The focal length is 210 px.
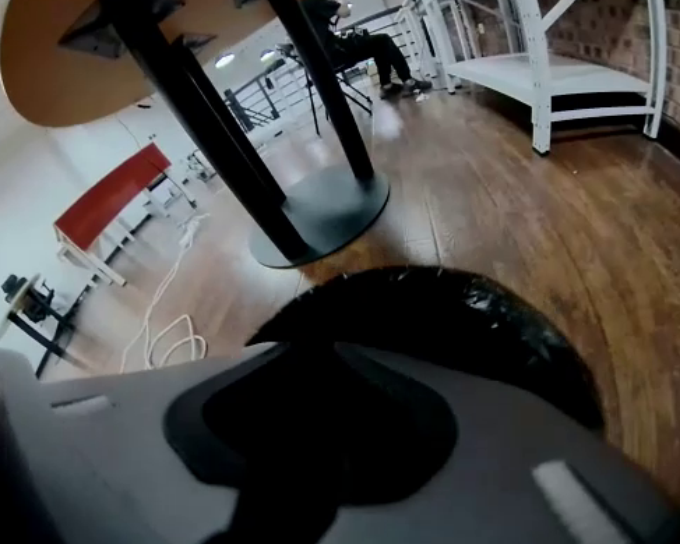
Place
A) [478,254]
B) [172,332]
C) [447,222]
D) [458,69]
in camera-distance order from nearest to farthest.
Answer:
[478,254] → [447,222] → [172,332] → [458,69]

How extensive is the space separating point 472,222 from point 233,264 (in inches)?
29.09

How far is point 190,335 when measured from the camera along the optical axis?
547 mm

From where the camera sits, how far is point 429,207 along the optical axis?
518 mm

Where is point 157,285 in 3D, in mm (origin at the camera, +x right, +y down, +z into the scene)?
(-959, 99, 896)

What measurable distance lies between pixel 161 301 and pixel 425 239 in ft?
3.428

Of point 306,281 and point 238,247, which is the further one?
point 238,247

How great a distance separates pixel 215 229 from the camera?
1017 mm

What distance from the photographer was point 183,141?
3.539 metres

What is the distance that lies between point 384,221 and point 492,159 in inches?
15.69

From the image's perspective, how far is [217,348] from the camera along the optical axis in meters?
0.488

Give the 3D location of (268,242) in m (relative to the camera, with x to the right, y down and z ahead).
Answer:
(-0.241, -0.099, 0.686)

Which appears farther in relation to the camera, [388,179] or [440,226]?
[388,179]

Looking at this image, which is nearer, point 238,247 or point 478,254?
point 478,254

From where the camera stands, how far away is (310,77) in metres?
0.460

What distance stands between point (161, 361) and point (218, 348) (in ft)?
0.859

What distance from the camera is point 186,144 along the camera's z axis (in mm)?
3613

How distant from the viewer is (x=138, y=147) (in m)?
2.783

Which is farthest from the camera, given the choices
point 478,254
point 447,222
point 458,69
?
point 458,69

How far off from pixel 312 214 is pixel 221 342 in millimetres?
481

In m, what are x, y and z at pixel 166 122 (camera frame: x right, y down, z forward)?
(-3.784, -3.219, 3.045)

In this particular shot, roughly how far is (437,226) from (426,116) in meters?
0.833

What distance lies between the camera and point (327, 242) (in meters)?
0.576
